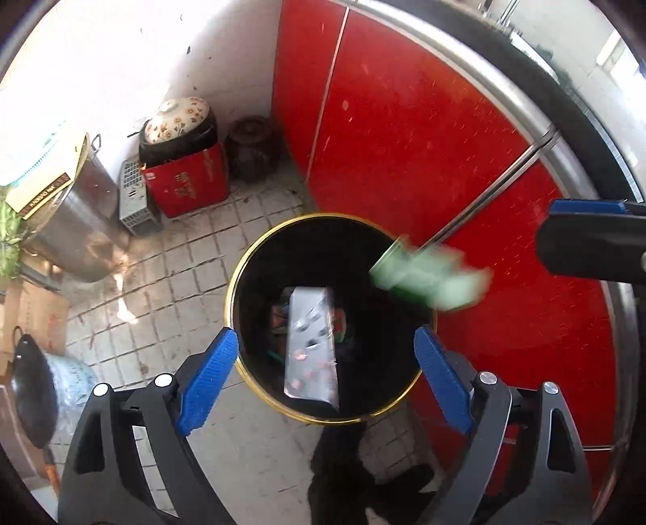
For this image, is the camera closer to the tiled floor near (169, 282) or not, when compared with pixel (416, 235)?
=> Nope
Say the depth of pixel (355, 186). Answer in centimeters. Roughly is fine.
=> Approximately 51 centimeters
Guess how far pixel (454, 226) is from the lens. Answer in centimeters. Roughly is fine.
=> Approximately 30 centimeters
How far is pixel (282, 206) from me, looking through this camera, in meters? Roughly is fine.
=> Approximately 0.89 meters
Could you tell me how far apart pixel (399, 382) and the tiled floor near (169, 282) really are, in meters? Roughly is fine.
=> Approximately 0.76 meters
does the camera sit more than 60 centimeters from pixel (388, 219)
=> Nope
